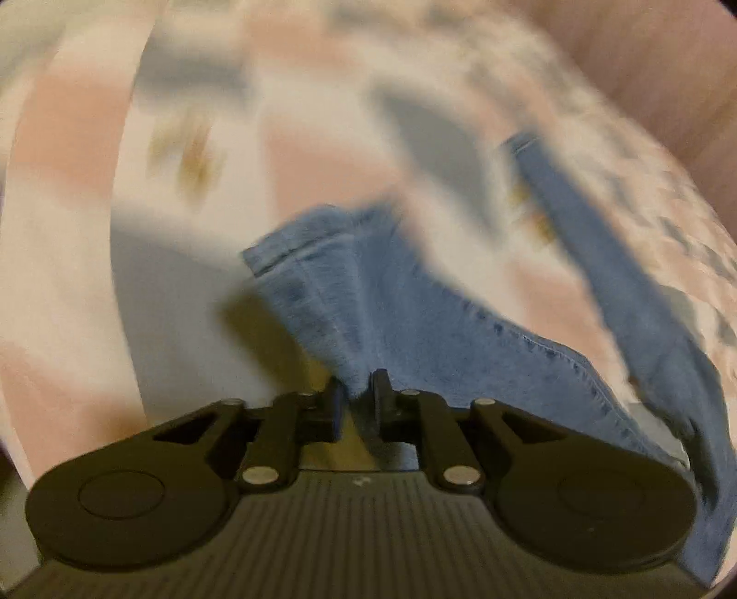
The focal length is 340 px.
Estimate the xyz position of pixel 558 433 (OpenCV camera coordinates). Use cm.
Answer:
(4.9, 3.5, 7.0)

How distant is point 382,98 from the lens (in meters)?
0.308

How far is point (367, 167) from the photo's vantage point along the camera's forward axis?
0.886 ft

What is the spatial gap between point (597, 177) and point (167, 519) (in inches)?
27.77

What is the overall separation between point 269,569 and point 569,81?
3.523 feet

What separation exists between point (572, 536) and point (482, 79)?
575 millimetres

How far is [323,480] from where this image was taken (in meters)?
0.061

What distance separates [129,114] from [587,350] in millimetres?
511

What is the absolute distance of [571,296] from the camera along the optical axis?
0.347 meters

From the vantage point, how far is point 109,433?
163mm

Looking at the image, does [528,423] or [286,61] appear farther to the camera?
[286,61]

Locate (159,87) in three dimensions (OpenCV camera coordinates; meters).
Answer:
(-0.184, -0.188, 0.232)

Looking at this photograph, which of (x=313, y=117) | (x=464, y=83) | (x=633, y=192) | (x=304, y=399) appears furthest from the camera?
(x=633, y=192)

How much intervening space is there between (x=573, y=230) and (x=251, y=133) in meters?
0.399

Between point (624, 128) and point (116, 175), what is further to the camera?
point (624, 128)

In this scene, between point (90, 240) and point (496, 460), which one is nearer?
point (496, 460)

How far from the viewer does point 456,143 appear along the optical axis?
31.7 cm

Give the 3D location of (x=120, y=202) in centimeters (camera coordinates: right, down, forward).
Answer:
(-16.9, -6.4, 19.3)

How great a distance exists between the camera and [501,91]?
0.459 meters

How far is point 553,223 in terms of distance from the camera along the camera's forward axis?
1.239 ft

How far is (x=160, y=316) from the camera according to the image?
19.1 centimetres

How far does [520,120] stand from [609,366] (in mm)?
374

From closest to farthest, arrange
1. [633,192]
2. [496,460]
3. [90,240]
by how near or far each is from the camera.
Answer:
[496,460] < [90,240] < [633,192]
